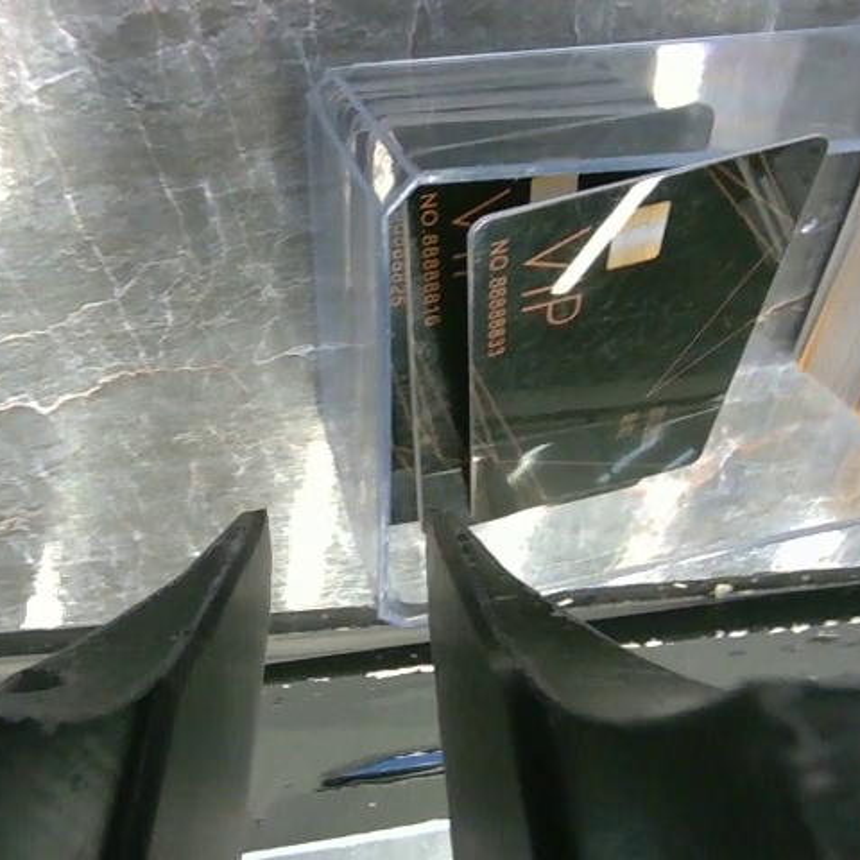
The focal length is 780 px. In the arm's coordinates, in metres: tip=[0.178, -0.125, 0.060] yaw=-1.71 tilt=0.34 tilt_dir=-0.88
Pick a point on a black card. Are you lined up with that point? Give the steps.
Black card: at (622, 273)
Where the gripper would land: (297, 379)
Offset right in the picture ≈ 0.043 m
Offset up in the picture ≈ 0.052 m
Picture right, in the arm's axes = (cos(yaw), sin(yaw)) = (cos(-1.71), sin(-1.71)) = (-0.139, -0.990)
Picture up, in the arm's axes = (-sin(yaw), cos(yaw)) = (0.990, -0.139)
Move = offset right * picture right + offset up * picture up = 0.043 * (-0.139, -0.990) + 0.052 * (0.990, -0.139) = (0.046, -0.050) m
Target = tip + move = (0.178, -0.125) + (0.046, -0.050) = (0.224, -0.175) m
Length of the move = sqrt(0.046^2 + (-0.050)^2) = 0.068 m
Lined up (within 0.02 m)? 0.068 >= 0.02, so no
